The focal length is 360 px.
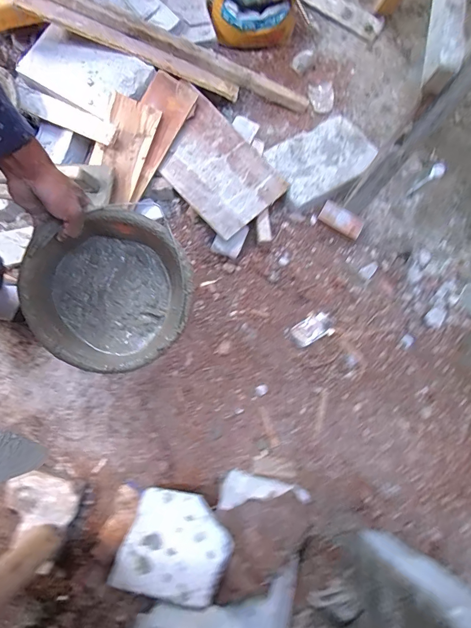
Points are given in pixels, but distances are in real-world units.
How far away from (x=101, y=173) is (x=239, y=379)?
24.51 inches

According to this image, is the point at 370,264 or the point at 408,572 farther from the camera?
the point at 370,264

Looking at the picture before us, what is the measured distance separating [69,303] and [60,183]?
0.20 metres

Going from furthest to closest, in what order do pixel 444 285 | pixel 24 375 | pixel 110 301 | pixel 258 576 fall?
pixel 444 285, pixel 24 375, pixel 258 576, pixel 110 301

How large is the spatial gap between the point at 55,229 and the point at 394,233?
91.2 cm

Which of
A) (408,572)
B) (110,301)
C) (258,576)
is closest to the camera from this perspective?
(110,301)

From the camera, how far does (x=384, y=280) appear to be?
1028 millimetres

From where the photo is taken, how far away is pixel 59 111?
3.035ft

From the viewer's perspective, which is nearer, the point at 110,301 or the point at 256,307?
the point at 110,301

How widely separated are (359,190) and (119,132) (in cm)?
64.6

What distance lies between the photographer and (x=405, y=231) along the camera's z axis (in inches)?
41.62

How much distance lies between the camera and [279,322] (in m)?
1.00

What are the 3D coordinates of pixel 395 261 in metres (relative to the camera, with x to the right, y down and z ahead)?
(0.459, -0.150, 1.037)

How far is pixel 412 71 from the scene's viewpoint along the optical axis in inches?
43.84

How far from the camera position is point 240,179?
0.99m

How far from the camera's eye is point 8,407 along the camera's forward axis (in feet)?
2.94

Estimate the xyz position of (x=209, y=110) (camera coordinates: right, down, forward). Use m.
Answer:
(-0.071, -0.561, 0.997)

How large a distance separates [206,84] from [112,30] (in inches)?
10.42

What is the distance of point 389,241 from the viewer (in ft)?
3.46

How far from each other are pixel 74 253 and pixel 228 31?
922 mm

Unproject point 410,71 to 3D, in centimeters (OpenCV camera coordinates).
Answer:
(54.4, -75.1, 111.8)

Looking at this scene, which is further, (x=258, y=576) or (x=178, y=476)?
(x=178, y=476)

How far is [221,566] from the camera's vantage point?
0.75m
